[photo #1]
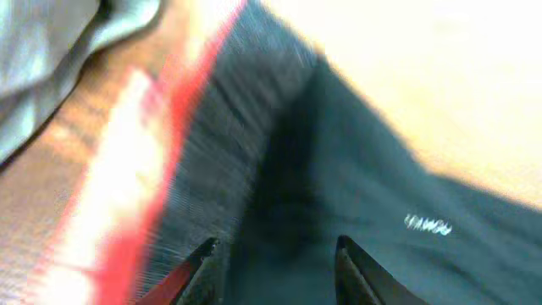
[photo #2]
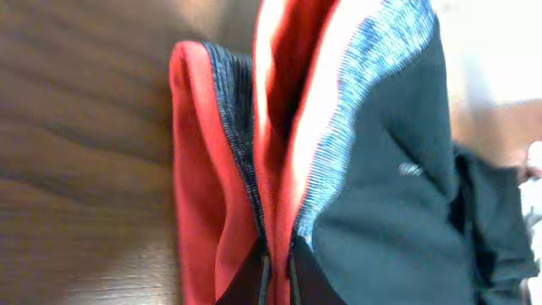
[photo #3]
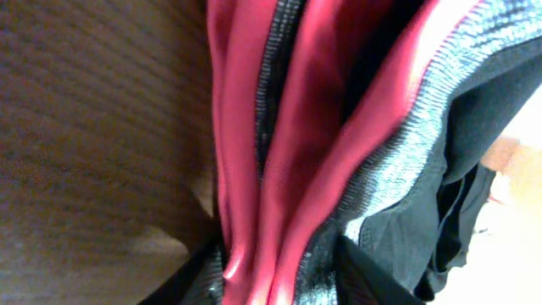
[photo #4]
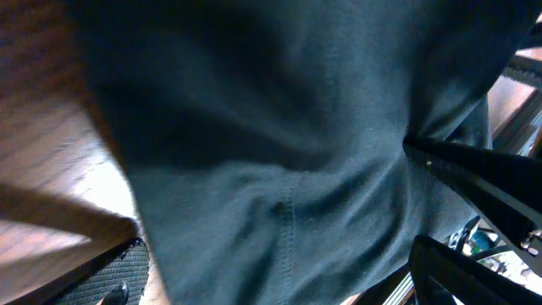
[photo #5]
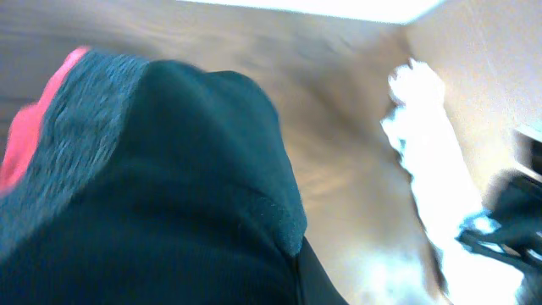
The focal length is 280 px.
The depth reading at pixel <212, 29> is 15.9 inches.
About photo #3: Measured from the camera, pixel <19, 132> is 2.0 inches away.
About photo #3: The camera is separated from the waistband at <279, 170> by 3.0 inches.
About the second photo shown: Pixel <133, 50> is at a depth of 4.3 inches.
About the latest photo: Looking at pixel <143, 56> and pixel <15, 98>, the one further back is pixel <143, 56>.
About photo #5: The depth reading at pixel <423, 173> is 25.0 inches.
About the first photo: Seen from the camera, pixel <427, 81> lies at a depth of 9.8 inches.
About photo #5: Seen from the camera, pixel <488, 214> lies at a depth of 10.0 inches.
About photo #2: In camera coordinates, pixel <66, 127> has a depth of 3.7 inches.
